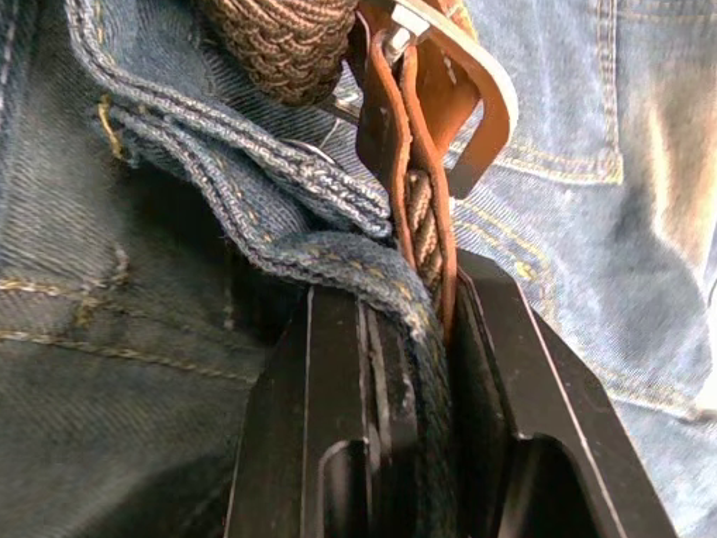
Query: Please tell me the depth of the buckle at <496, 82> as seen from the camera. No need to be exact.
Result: The buckle at <496, 82> sits about 8 cm away.
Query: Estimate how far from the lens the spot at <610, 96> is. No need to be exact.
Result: 22 cm.
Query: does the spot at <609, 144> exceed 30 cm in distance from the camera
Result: no
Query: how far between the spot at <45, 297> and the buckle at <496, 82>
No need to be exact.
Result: Best guess: 7 cm.
